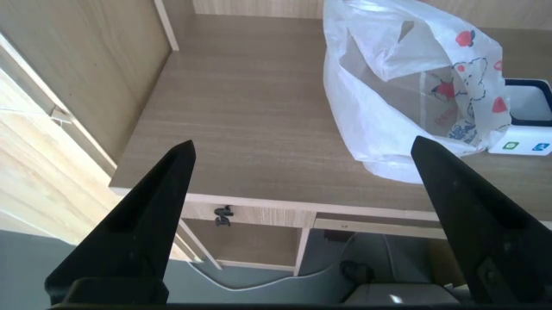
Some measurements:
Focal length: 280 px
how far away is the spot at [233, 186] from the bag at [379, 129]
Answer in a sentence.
The Euclidean distance from the bag at [379, 129] to the spot at [233, 186] measures 216 mm.
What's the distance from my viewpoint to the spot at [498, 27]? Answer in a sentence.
In this image, the depth of the spot at [498, 27] is roughly 653 mm.
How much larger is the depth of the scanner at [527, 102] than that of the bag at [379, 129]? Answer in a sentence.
In this image, the scanner at [527, 102] is behind the bag at [379, 129] by roughly 89 mm.
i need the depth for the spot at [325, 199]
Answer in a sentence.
By my estimate, the spot at [325, 199] is 411 mm from the camera.
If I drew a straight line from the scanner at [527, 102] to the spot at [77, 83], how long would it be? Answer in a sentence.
The distance from the scanner at [527, 102] to the spot at [77, 83] is 657 mm.
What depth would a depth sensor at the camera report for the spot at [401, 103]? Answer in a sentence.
The spot at [401, 103] has a depth from the camera of 510 mm.
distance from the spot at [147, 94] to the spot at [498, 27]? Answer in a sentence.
The Euclidean distance from the spot at [147, 94] to the spot at [498, 27] measures 785 mm.
